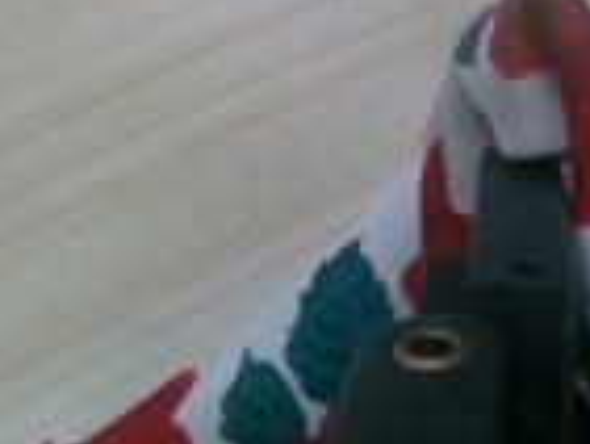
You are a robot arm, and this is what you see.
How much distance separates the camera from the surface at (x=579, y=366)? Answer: 83 millimeters
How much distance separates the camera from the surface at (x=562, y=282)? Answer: 74 millimeters
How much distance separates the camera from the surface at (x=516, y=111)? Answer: 92 millimeters
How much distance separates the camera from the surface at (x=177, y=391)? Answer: 193 millimeters
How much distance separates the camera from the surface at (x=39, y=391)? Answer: 202 millimeters
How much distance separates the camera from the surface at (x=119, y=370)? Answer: 202 millimeters
